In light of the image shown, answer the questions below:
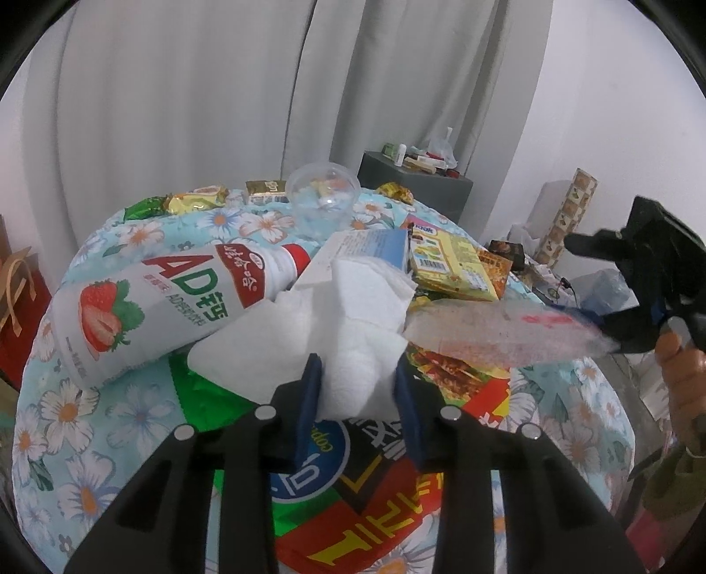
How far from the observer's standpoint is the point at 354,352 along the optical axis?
10.9 cm

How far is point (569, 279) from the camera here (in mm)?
1409

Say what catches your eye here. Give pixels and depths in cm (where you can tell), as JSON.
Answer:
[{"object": "white tissue", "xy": [349, 318], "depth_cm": 11.9}, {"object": "clear wrapper", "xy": [499, 334]}, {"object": "white strawberry drink bottle", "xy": [146, 305], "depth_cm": 11.5}, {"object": "yellow snack box", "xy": [450, 265], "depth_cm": 24.3}, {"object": "large colourful bag", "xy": [388, 521], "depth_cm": 8.5}]

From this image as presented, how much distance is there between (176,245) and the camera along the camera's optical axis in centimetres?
23.7

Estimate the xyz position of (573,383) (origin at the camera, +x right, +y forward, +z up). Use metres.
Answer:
(0.228, 0.200, -0.089)

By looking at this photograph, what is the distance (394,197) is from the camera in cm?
45.4

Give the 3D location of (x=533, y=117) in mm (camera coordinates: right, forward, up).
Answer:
(990, 998, 981)

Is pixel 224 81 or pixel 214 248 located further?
pixel 224 81

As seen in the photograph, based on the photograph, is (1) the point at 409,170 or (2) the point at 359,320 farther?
(1) the point at 409,170

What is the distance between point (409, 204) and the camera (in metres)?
0.454

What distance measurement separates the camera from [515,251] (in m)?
1.343

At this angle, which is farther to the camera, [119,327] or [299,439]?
[119,327]

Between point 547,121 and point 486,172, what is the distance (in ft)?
1.881

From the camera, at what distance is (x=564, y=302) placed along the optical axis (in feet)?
4.163

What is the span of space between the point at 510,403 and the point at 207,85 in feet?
3.530

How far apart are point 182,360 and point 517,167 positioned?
5.534 ft

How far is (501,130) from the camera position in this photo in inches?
45.14

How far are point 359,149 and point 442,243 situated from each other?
975mm
